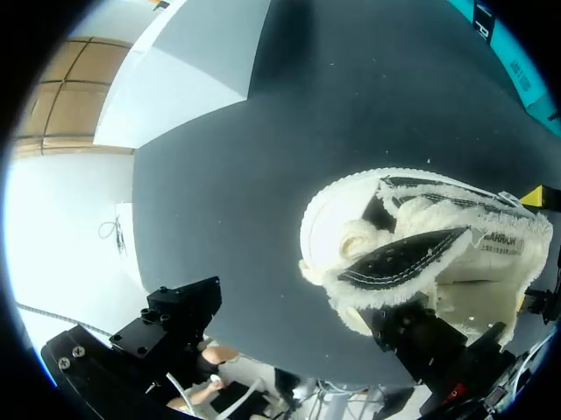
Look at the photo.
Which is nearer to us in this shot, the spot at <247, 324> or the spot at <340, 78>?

spot at <340, 78>

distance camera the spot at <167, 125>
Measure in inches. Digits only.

9.4

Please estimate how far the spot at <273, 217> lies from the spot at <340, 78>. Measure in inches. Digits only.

6.5

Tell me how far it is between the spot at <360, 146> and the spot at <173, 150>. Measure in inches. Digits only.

11.2

